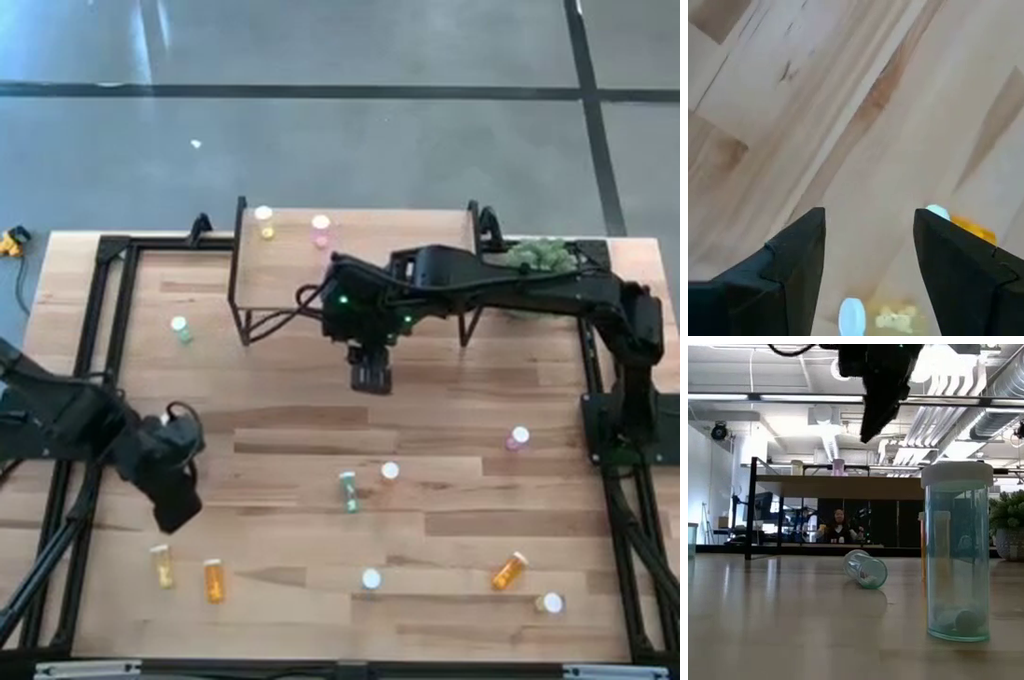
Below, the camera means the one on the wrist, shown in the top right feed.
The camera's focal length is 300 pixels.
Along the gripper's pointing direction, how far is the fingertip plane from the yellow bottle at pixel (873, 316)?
82 mm.
